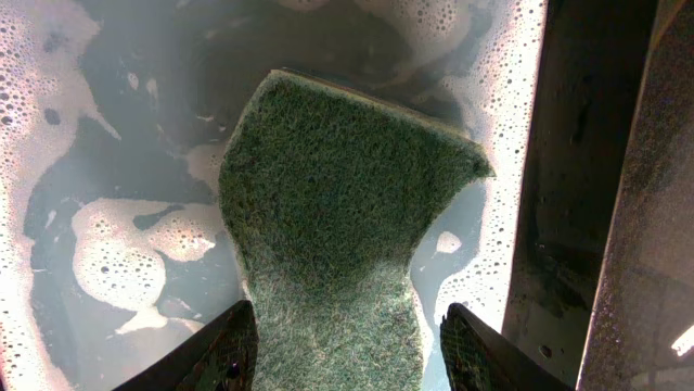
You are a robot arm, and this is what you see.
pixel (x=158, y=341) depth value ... 0.12 metres
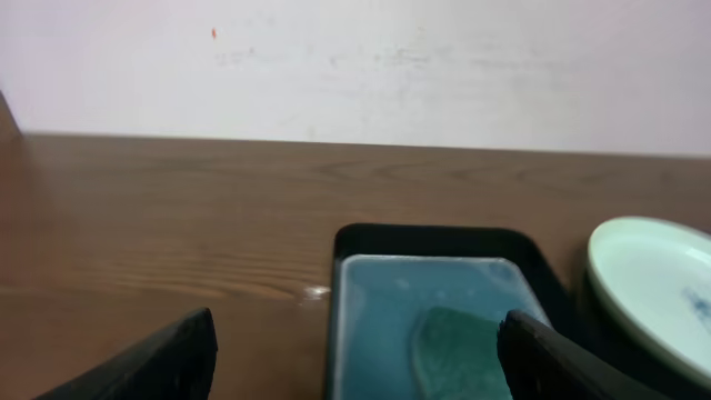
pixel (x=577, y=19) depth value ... 0.55 metres
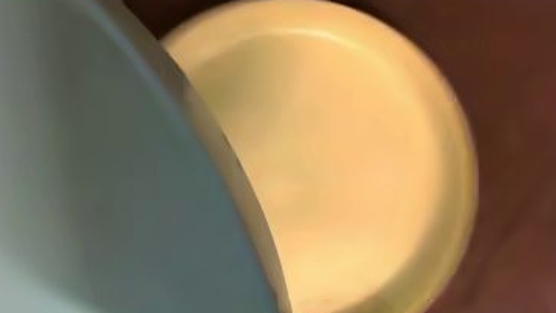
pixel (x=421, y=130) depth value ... 0.27 metres
